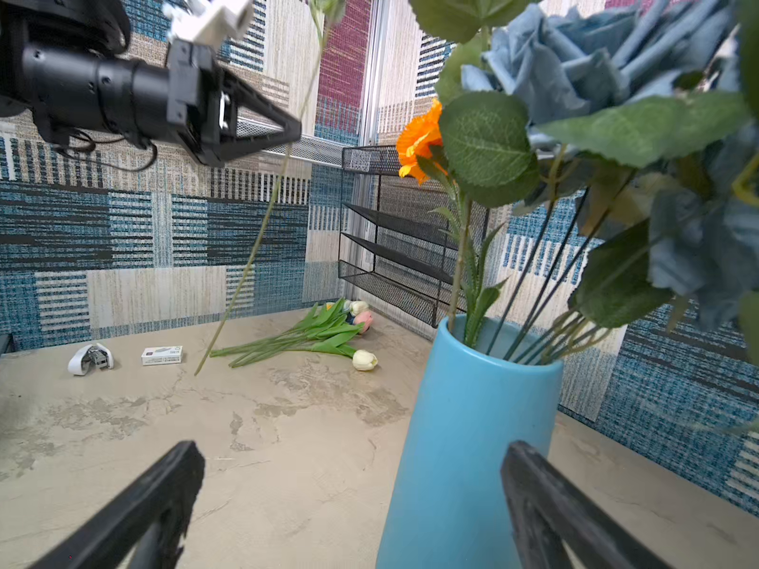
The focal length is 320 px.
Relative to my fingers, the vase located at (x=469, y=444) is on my right.
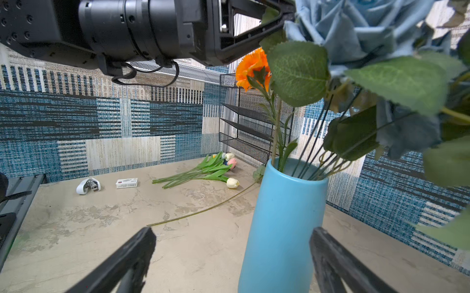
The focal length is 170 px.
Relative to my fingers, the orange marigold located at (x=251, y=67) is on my right.
